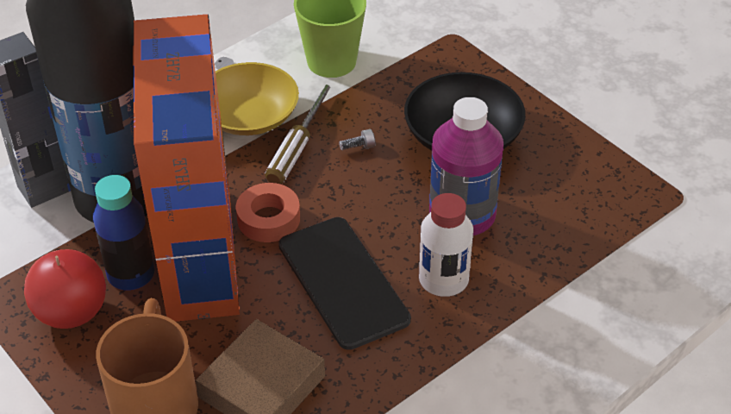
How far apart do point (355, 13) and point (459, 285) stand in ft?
1.19

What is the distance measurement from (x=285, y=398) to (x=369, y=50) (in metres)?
0.49

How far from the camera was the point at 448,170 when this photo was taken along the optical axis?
3.684 feet

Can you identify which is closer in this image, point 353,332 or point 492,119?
point 353,332

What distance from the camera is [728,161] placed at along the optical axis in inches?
49.24

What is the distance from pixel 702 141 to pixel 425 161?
287 mm

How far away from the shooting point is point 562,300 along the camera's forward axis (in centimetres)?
112.7

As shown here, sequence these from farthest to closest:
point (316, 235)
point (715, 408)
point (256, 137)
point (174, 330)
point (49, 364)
point (715, 408) → point (256, 137) → point (316, 235) → point (49, 364) → point (174, 330)

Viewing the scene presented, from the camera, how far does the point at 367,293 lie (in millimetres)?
1120

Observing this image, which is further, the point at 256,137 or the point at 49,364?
the point at 256,137

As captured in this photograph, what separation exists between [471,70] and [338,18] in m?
0.16

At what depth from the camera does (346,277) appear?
3.719 ft

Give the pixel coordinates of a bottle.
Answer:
(122, 235)

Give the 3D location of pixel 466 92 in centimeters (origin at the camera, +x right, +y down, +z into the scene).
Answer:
(10.6, -12.0, 130.0)

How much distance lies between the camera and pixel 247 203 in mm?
1183

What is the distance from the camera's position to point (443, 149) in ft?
3.67

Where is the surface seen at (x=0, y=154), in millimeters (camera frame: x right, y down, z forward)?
(-766, -109, 2605)

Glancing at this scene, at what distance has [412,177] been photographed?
1234 mm
